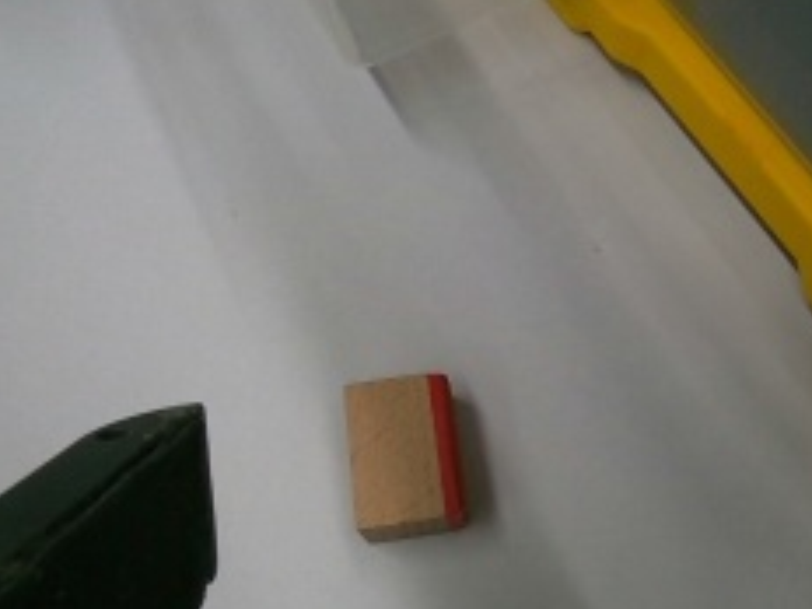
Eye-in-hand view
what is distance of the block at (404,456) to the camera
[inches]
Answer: 7 in.
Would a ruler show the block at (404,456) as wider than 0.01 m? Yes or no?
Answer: Yes.
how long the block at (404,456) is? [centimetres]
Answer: 4 cm.
